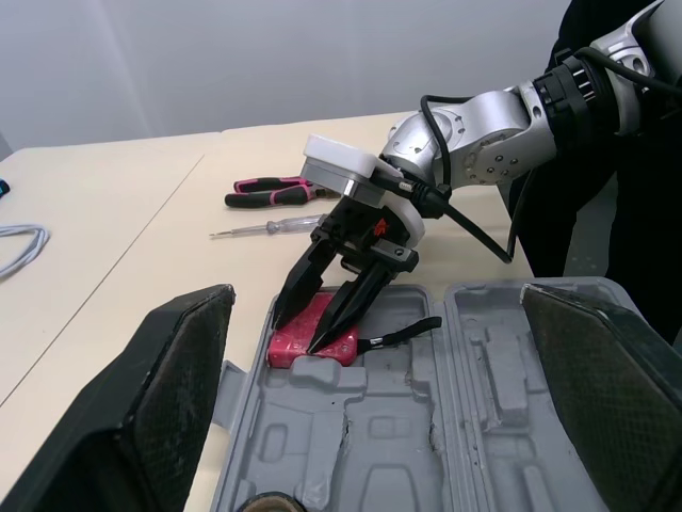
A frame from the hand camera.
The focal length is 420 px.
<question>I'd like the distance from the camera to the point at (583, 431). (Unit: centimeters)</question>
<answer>7.6 cm</answer>
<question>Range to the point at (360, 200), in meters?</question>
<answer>0.233 m</answer>
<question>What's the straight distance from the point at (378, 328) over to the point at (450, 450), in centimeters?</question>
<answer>10.1 cm</answer>
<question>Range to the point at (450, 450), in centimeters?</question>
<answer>21.4 cm</answer>
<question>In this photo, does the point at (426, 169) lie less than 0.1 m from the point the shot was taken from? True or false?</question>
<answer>false</answer>
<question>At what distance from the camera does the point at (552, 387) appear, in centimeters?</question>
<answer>8.7 cm</answer>
